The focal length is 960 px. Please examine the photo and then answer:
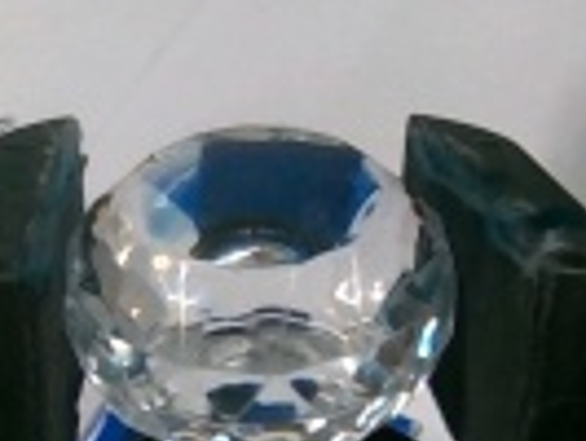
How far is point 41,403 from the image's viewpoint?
0.08m

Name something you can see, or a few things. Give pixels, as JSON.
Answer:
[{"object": "crystal-knobbed stamp", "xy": [257, 297]}]

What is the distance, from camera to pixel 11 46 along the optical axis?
41.3 centimetres

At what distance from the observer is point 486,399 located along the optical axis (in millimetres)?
92

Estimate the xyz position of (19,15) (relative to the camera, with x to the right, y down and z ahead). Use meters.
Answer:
(-0.125, -0.093, 0.427)

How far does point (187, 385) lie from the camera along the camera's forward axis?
0.08m

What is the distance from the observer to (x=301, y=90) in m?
0.39

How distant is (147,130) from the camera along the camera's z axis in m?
0.38

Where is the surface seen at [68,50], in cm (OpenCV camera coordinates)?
(-9.8, -7.3, 40.9)

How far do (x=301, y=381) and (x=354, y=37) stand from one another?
339mm

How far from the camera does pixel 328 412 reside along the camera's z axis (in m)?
0.09

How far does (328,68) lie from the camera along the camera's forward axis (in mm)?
397
